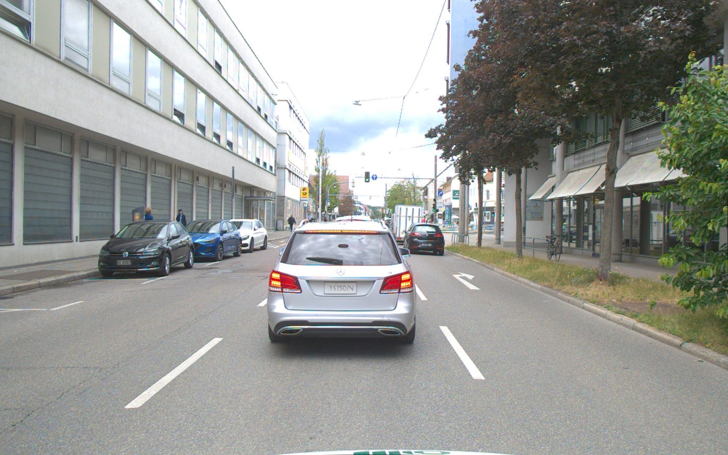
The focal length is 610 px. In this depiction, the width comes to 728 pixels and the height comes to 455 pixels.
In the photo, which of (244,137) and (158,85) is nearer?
(158,85)

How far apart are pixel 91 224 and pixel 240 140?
69.7 ft

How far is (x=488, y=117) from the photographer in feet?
79.9

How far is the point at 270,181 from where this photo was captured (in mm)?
54883

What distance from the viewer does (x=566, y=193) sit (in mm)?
28797

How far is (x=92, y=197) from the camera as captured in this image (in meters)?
21.5

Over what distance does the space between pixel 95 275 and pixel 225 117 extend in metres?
23.1

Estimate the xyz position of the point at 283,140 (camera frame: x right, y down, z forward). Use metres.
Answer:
(-9.19, -8.40, 65.04)

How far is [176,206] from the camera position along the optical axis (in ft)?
102

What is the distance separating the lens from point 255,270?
734 inches

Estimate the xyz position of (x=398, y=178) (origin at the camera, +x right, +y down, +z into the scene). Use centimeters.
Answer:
(292, -438, 6222)

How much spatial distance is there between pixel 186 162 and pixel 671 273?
2482 cm

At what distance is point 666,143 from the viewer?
8.54 m

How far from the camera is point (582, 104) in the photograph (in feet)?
68.0

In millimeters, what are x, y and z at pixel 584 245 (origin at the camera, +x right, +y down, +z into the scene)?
(10361, 994, 29571)

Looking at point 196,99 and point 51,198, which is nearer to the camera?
point 51,198

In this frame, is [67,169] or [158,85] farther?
[158,85]

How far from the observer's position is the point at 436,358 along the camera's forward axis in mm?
6918

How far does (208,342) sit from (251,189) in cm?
4414

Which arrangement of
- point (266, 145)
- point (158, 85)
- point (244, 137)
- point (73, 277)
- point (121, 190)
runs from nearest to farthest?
point (73, 277) < point (121, 190) < point (158, 85) < point (244, 137) < point (266, 145)

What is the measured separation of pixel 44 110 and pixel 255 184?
3088 cm

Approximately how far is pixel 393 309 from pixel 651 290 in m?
8.18

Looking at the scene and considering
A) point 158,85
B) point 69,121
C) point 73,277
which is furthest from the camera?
point 158,85
